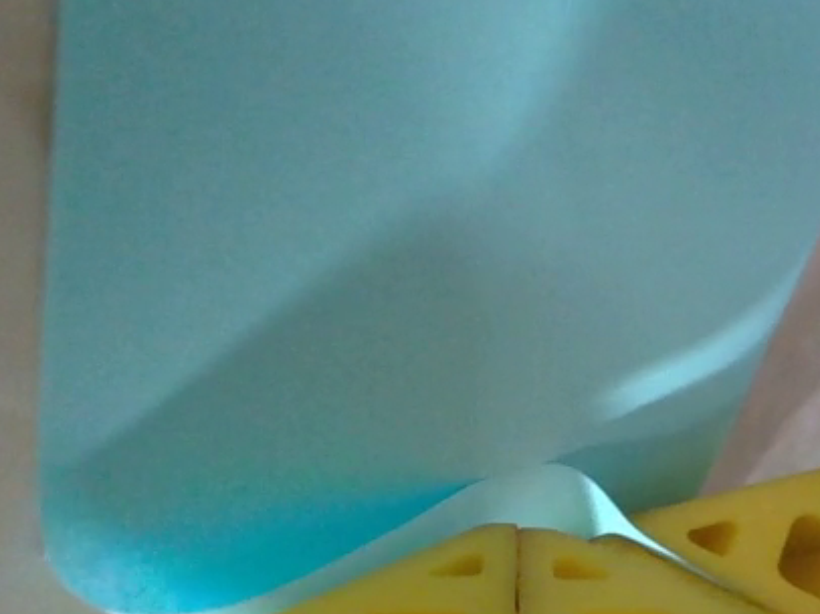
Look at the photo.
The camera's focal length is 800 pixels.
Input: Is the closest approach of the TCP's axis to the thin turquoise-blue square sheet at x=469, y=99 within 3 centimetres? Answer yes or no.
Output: no
